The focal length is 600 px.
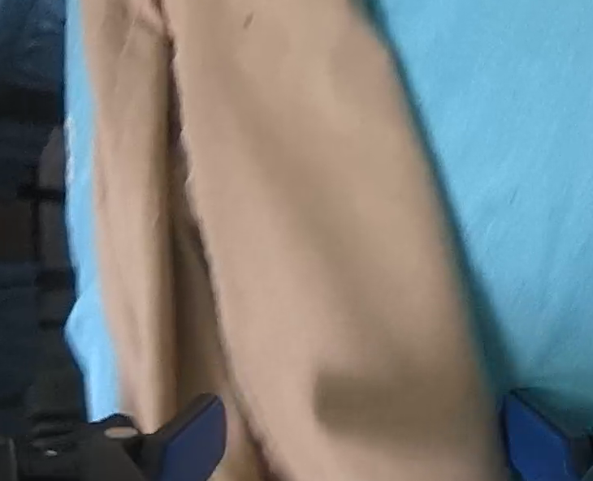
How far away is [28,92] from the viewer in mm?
949

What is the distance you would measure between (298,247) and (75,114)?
38.9cm

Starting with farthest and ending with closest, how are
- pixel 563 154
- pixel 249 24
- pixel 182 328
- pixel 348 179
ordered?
pixel 182 328 → pixel 249 24 → pixel 348 179 → pixel 563 154

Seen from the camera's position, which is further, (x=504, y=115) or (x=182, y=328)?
(x=182, y=328)

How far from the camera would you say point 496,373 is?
0.160 metres

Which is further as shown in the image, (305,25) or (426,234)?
(305,25)

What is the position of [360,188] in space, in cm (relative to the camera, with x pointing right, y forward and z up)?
(2.0, 19.0, 1.6)

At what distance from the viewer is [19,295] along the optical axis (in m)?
1.284

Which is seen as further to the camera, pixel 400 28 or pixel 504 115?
pixel 400 28

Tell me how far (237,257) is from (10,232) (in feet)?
6.078

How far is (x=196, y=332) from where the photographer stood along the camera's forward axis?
10.53 inches

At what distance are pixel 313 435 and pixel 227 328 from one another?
2.41 inches

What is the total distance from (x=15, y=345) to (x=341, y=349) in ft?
4.176

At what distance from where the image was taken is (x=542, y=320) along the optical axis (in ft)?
0.495

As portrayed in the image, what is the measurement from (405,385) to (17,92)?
970mm

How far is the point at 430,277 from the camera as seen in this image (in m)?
0.168

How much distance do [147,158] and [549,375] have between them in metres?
0.216

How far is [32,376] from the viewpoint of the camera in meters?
1.273

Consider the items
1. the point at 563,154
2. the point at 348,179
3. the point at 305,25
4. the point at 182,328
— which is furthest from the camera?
the point at 182,328

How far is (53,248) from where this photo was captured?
5.920ft

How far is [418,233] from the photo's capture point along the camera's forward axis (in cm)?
17.3

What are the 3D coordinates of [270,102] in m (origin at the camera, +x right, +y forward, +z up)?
(-0.010, 0.225, 0.052)

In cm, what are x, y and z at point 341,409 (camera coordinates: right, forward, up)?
(1.3, 17.5, -5.0)
